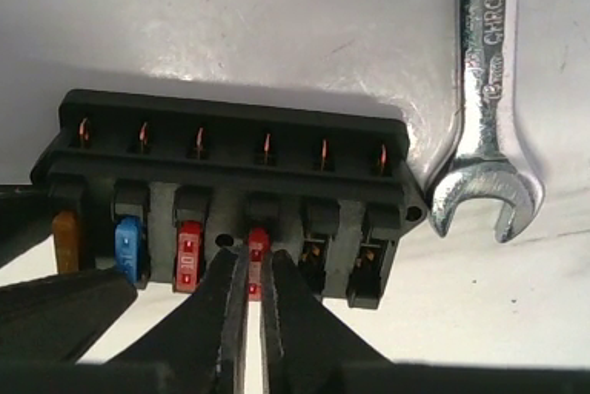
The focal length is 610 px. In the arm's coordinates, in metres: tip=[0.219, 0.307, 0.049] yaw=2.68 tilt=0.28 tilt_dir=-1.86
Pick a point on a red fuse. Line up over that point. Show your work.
Red fuse: at (258, 242)
Where the gripper would land: (246, 234)
Gap right in the picture ≈ 0.004 m
Gap up in the picture ≈ 0.004 m
Picture right, in the arm's axes = (cos(yaw), sin(yaw)) = (cos(2.68), sin(2.68)) = (-0.895, 0.445)
Picture up, in the arm's axes = (-sin(yaw), cos(yaw)) = (-0.445, -0.895)
Move = gap right × picture right + gap up × picture up = 0.004 × (-0.895, 0.445) + 0.004 × (-0.445, -0.895) = (-0.005, -0.002) m
Target = tip + move = (0.219, 0.307) + (-0.005, -0.002) = (0.214, 0.305) m
Distance to move = √((-0.005)² + (-0.002)²) = 0.005 m
Lined up before the move (within 0.02 m)? 0.005 < 0.02, so yes
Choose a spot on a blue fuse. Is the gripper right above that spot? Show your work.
Blue fuse: at (129, 227)
Where the gripper would land: (246, 234)
Gap right in the picture ≈ -0.028 m
Gap up in the picture ≈ 0.005 m
Picture right, in the arm's axes = (cos(yaw), sin(yaw)) = (cos(2.68), sin(2.68)) = (-0.895, 0.445)
Picture up, in the arm's axes = (-sin(yaw), cos(yaw)) = (-0.445, -0.895)
Move = gap right × picture right + gap up × picture up = -0.028 × (-0.895, 0.445) + 0.005 × (-0.445, -0.895) = (0.023, -0.017) m
Target = tip + move = (0.219, 0.307) + (0.023, -0.017) = (0.242, 0.290) m
Distance to move = √(0.023² + (-0.017)²) = 0.029 m
Lined up (within 0.02 m)? 0.029 ≥ 0.02, so no
